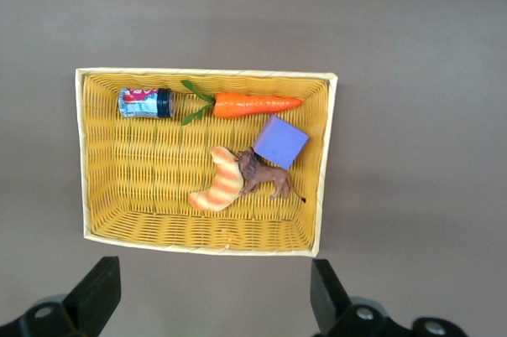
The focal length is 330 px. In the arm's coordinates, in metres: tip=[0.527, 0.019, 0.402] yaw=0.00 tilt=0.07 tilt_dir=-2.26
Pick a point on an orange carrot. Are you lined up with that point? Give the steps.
Orange carrot: at (227, 105)
Where the gripper would land: (241, 144)
Error right in the picture: about -0.020 m
Error up in the picture: about 0.068 m
Picture right, in the arm's axes = (cos(yaw), sin(yaw)) = (cos(0.00), sin(0.00)) = (1.000, 0.000)
Picture up, in the arm's axes = (-sin(yaw), cos(yaw)) = (0.000, 1.000)
Move = error right * picture right + error up * picture up = -0.020 * (1.000, 0.000) + 0.068 * (0.000, 1.000) = (-0.020, 0.068) m
Target = tip + move = (0.527, 0.019) + (-0.020, 0.068) = (0.507, 0.087) m
Length of the move = sqrt((-0.020)^2 + 0.068^2) = 0.071 m
Lined up (within 0.02 m)? 0.071 >= 0.02, so no
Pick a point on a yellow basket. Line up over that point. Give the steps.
Yellow basket: at (143, 163)
Where the gripper would land: (241, 144)
Error right in the picture: about -0.170 m
Error up in the picture: about -0.033 m
Picture right, in the arm's axes = (cos(yaw), sin(yaw)) = (cos(0.00), sin(0.00)) = (1.000, 0.000)
Picture up, in the arm's axes = (-sin(yaw), cos(yaw)) = (0.000, 1.000)
Move = error right * picture right + error up * picture up = -0.170 * (1.000, 0.000) + (-0.033) * (0.000, 1.000) = (-0.170, -0.033) m
Target = tip + move = (0.527, 0.019) + (-0.170, -0.033) = (0.357, -0.014) m
Length of the move = sqrt((-0.170)^2 + (-0.033)^2) = 0.173 m
Lined up before moving (within 0.02 m)? 0.173 >= 0.02, so no
